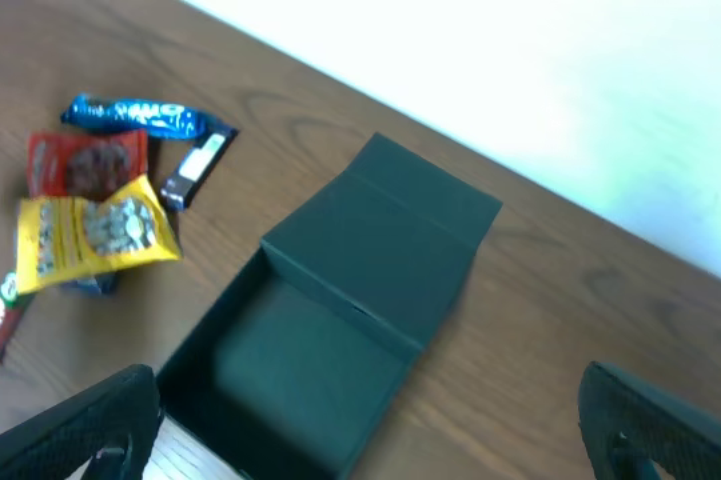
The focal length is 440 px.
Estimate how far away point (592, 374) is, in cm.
9.0
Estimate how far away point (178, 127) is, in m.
0.57
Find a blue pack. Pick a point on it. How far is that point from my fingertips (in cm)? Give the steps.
Where the fingertips would meet: pixel (360, 396), depth ≈ 9.5 cm
Blue pack: pixel (174, 122), depth ≈ 56.6 cm
Forward = object depth - fingertip depth = 56.6 - 9.5 = 47.1 cm
Right of the fingertips ≈ -24.6 cm
Down from the fingertips ≈ -18.7 cm
Distance = √(forward² + right² + down²) = √(47.1² + (-24.6)² + (-18.7)²) = 56.3 cm
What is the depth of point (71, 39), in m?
0.66
